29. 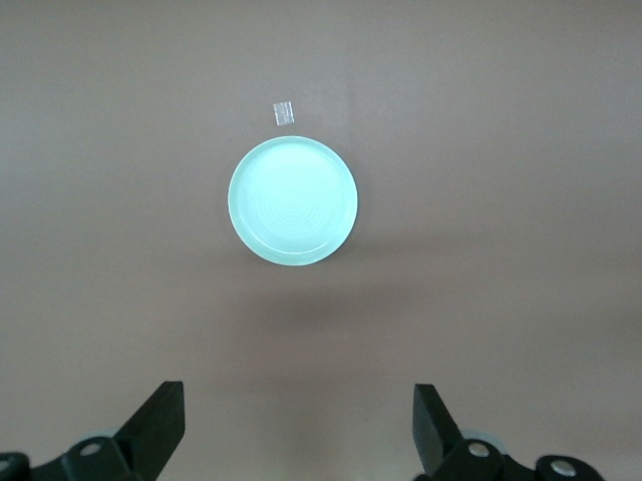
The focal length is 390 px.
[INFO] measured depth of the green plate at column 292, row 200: 57.1 cm
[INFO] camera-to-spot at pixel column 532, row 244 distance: 57.9 cm
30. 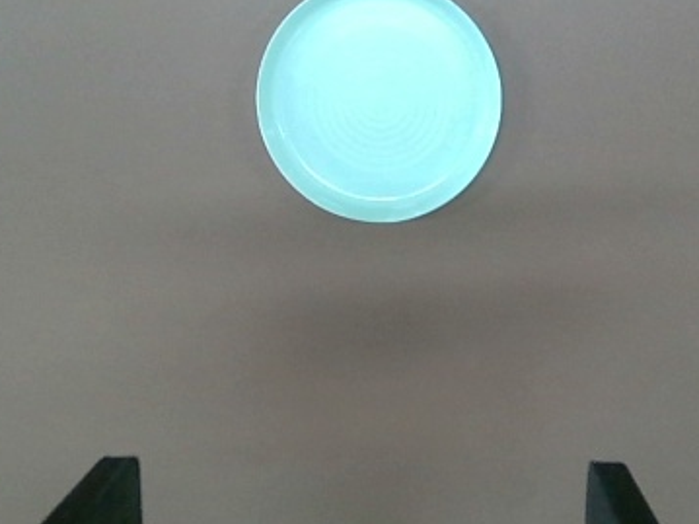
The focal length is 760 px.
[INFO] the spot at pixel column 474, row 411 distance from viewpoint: 64.5 cm
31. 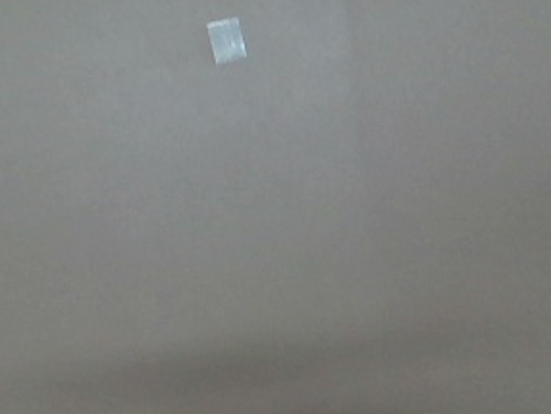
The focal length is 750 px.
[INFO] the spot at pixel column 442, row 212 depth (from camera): 58.8 cm
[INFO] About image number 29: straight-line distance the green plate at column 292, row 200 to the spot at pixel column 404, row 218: 16.8 cm
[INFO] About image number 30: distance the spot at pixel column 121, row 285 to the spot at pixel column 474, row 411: 31.2 cm
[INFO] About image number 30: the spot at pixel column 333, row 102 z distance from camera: 58.0 cm
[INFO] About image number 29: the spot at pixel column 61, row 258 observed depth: 59.4 cm
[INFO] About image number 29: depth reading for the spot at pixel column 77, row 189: 57.2 cm
